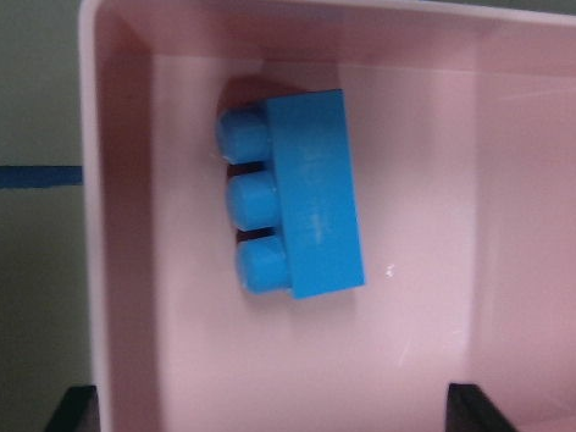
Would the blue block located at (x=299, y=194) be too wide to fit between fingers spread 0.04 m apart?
Yep.
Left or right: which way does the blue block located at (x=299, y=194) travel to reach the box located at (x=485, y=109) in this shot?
right
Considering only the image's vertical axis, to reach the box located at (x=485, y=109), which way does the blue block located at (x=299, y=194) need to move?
up
